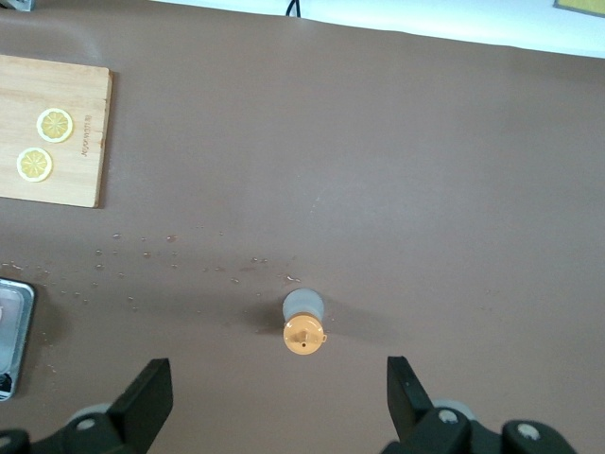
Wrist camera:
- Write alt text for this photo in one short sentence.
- Two black robot grippers face a brown tabletop with a yellow-capped container, water droplets, and citrus slices on a board.
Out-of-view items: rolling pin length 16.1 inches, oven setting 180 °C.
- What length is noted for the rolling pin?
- 16.1 inches
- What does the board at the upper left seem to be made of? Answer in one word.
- Wood
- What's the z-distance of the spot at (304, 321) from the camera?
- It's 0.480 metres away.
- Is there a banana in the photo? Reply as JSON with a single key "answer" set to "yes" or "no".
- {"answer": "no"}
